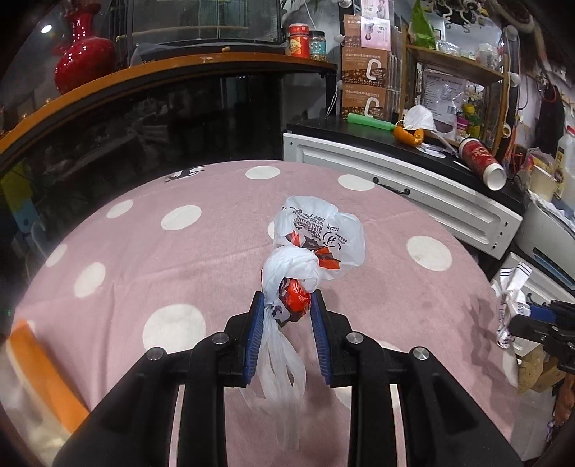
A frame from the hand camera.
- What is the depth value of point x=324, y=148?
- 62.1 centimeters.
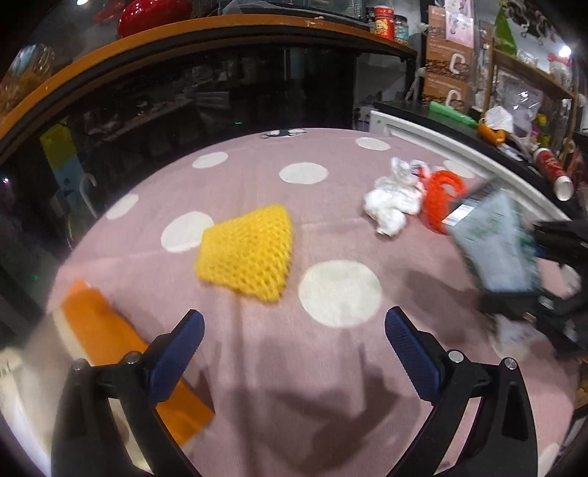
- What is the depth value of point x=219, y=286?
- 19.1 centimeters.
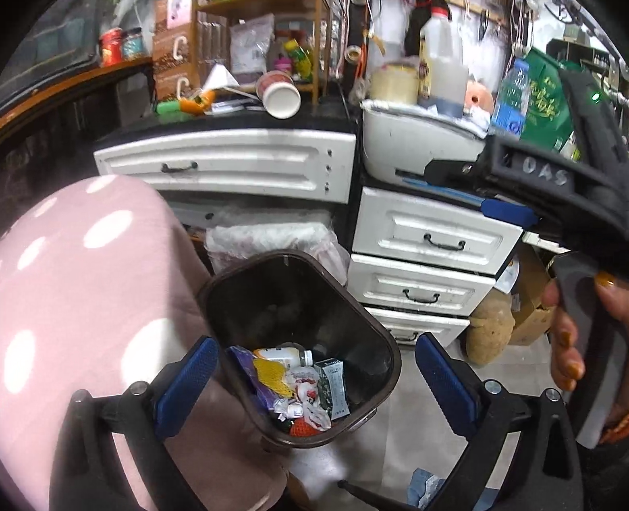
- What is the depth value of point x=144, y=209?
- 23.0 centimeters.
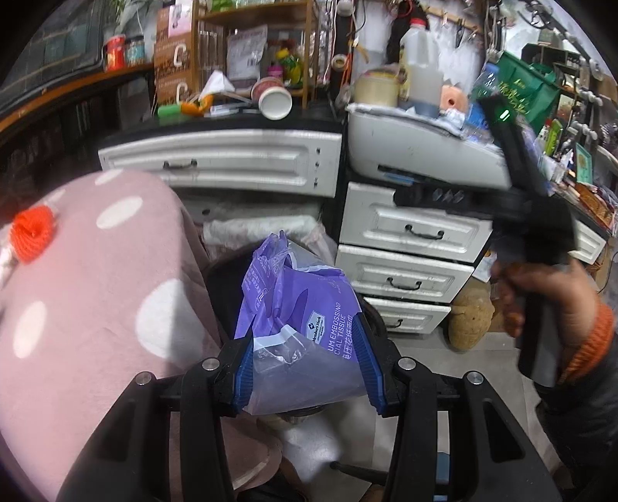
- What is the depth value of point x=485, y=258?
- 75.8 centimeters.
